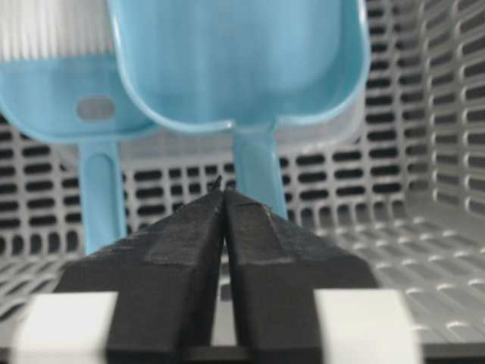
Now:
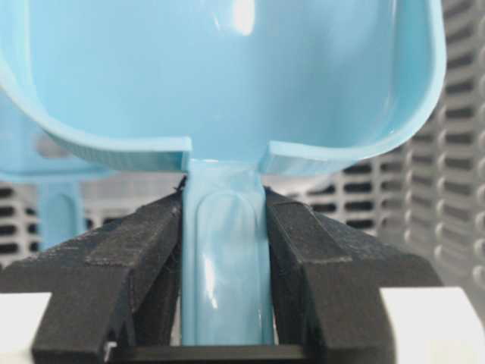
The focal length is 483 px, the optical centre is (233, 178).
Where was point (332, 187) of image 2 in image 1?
[358, 153]
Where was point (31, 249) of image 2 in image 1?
[70, 221]
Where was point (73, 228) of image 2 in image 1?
[113, 185]
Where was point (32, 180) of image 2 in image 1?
[75, 140]
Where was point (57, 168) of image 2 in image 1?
[98, 129]
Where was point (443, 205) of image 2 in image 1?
[469, 158]
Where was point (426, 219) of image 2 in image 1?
[453, 174]
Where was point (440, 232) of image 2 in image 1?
[468, 184]
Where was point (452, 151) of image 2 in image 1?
[475, 102]
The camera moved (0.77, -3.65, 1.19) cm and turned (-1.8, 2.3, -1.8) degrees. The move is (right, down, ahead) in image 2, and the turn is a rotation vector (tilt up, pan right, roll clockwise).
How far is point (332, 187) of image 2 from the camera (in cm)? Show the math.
In image 1: (358, 153)
Lens distortion: small
Without the rotation = (358, 153) rotated by (1.8, -2.3, 1.8) degrees = (339, 142)
Parallax in y = 142 − 187 = -45 px
Pixels from centre = 142 − 178 = -36 px
Depth = (focal length × move down − pixels from centre × move ahead) ÷ parallax = (483 × (-3.65) − (-36) × 1.19) ÷ (-45) = (-1762.95 − (-42.84)) ÷ (-45) = -1720.11 ÷ (-45) = 38.2 cm
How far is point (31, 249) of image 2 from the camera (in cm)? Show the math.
In image 1: (70, 221)
Lens distortion: small
Without the rotation = (70, 221) rotated by (1.8, -2.3, 1.8) degrees = (47, 201)
Parallax in y = 201 − 249 = -48 px
Pixels from centre = 201 − 178 = 23 px
Depth = (focal length × move down − pixels from centre × move ahead) ÷ parallax = (483 × (-3.65) − 23 × 1.19) ÷ (-48) = (-1762.95 − 27.37) ÷ (-48) = -1790.32 ÷ (-48) = 37.3 cm
